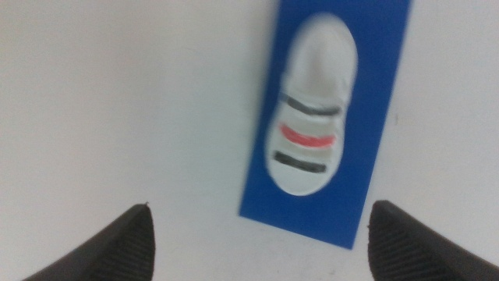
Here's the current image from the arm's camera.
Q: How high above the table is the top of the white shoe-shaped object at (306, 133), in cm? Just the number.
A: 2.3
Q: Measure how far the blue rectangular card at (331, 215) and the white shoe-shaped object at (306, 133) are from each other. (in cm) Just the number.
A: 7.3
